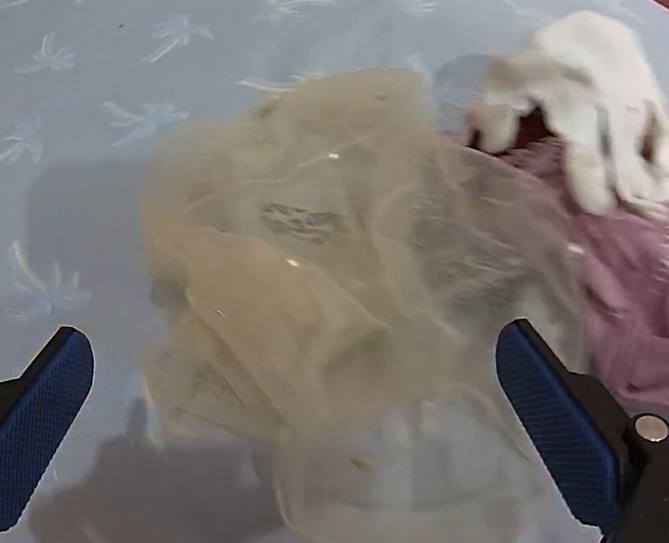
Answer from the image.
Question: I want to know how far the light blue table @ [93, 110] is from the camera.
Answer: I'd estimate 0.243 m.

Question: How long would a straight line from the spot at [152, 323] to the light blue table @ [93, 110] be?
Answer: About 0.136 m, straight-line.

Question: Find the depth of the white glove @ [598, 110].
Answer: Around 0.178 m.

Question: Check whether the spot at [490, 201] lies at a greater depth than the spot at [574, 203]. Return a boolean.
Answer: True

